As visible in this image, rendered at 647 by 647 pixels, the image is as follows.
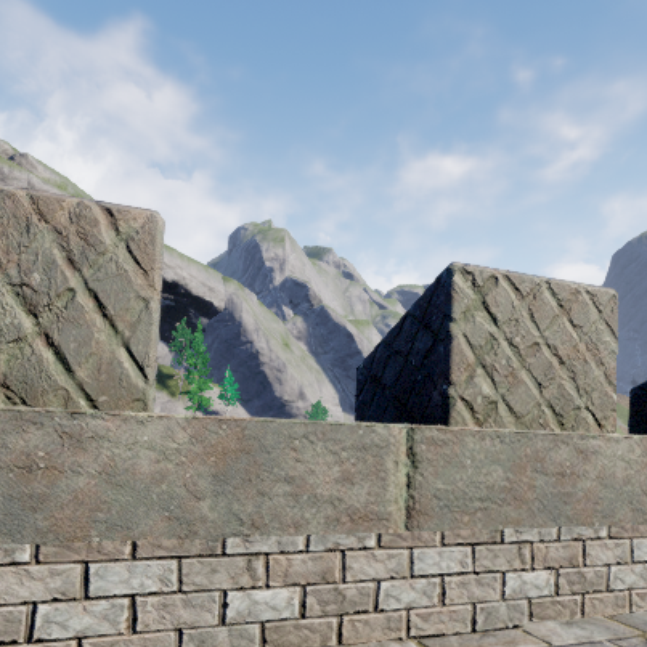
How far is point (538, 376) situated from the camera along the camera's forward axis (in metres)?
3.27

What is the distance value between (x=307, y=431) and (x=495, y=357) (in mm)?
1410

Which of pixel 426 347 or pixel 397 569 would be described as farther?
pixel 426 347

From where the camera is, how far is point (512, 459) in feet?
9.04

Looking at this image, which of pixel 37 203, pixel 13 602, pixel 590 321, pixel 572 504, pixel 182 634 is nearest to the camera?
pixel 13 602

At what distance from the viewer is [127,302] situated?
2.41m

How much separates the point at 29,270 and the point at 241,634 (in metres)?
1.87

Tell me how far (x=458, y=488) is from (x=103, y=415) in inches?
69.4

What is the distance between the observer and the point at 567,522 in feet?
9.28

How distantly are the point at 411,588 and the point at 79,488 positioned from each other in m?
1.63

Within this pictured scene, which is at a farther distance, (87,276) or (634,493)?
(634,493)

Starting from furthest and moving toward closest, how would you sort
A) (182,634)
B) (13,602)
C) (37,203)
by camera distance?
(37,203) > (182,634) > (13,602)

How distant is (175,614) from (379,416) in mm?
2062

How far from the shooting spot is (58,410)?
1972 millimetres

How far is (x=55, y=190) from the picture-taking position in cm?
7217

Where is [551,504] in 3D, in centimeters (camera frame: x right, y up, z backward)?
(126, -102, -280)

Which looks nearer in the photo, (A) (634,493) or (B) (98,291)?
(B) (98,291)

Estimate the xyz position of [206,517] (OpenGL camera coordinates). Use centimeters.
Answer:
(-51, -85, -210)

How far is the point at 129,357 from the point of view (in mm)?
2364

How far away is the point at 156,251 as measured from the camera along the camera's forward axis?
251cm

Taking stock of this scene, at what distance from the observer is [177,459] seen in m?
2.10

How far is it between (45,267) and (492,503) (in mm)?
2481

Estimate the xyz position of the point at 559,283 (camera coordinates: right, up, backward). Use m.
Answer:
(1.50, 0.22, -3.45)
